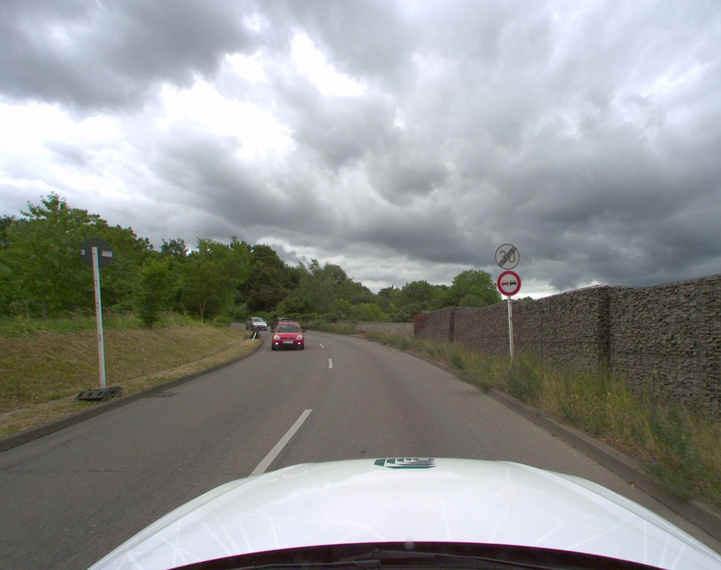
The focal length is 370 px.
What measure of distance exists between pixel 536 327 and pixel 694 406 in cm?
429

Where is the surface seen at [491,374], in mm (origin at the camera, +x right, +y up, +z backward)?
(2661, -1788, -7085)

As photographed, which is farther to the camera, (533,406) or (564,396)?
(533,406)

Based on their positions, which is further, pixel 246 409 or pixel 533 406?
pixel 246 409

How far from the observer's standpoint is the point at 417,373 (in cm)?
1036

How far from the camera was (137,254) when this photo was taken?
180 feet

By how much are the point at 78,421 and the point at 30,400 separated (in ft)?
6.34

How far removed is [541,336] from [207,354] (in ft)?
43.7

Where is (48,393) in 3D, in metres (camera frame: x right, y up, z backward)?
(-6.14, -2.17, -7.87)

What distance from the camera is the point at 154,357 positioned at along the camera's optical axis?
1277cm

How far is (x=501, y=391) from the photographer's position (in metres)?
6.67

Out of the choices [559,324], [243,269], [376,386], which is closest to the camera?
[559,324]

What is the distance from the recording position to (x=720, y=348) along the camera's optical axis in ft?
12.5

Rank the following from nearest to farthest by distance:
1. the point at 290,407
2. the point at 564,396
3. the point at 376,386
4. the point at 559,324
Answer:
the point at 564,396 < the point at 290,407 < the point at 559,324 < the point at 376,386

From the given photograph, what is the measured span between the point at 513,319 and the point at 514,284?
6.12ft

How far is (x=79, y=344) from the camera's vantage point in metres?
10.9

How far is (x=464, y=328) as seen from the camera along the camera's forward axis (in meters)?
14.7

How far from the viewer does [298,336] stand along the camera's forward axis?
68.2 ft

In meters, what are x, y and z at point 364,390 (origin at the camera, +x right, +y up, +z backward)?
(0.11, -2.32, -8.02)

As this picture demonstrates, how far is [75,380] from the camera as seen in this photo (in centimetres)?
894

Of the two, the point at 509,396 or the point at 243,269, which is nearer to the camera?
the point at 509,396

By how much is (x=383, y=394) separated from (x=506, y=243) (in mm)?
4408

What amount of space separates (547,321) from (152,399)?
28.6 feet
